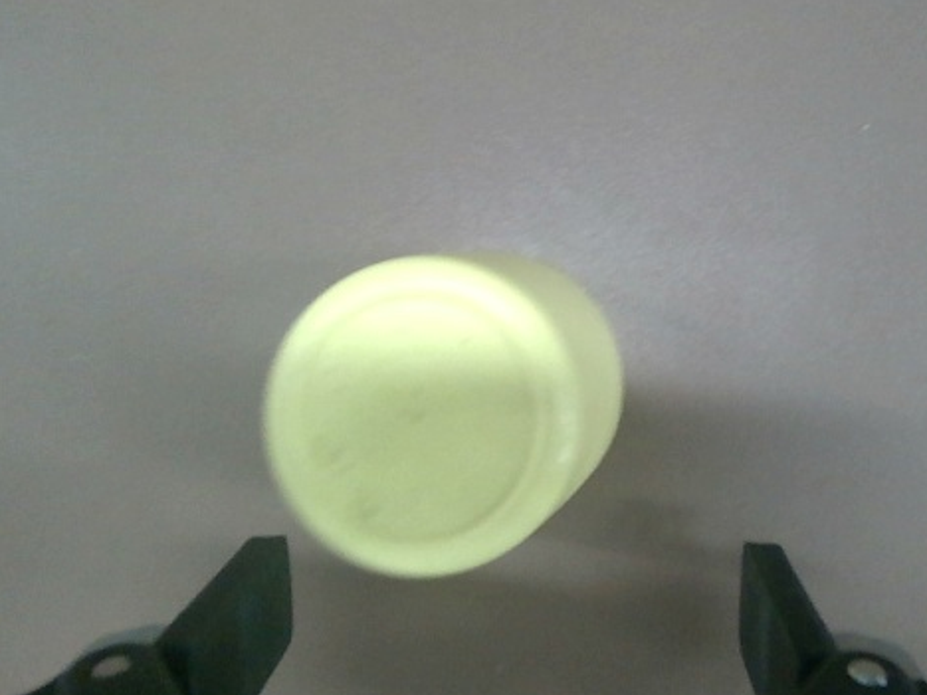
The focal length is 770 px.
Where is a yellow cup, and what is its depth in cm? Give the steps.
Location: (442, 395)
Edges: (442, 256), (442, 573)
Size in pixels = 573 − 256 = 317 px
True size ≈ 5.5 cm
Distance from the camera = focal length × true size ÷ size in pixels = 770 × 5.5 ÷ 317 = 13.4 cm
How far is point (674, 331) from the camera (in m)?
0.216
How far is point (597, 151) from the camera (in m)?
0.220
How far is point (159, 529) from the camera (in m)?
0.216
